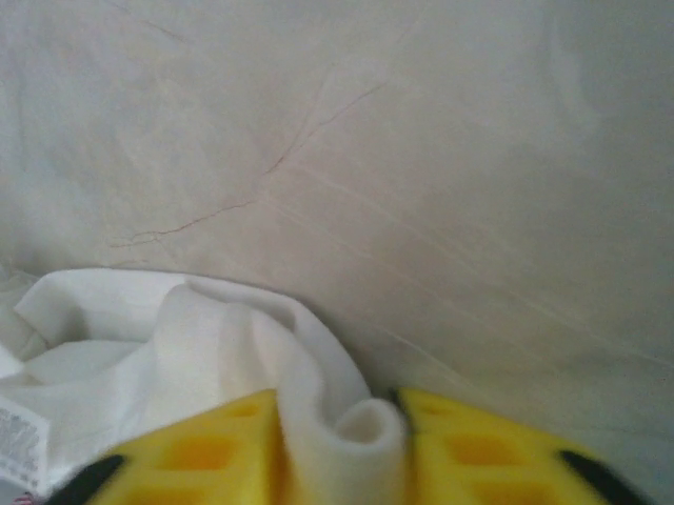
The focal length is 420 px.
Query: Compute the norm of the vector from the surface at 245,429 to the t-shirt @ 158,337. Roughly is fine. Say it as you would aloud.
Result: Five centimetres
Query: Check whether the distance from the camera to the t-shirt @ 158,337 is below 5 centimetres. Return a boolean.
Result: False
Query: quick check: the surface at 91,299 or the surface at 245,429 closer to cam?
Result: The surface at 245,429
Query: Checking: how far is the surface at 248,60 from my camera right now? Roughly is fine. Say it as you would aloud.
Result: Eight centimetres
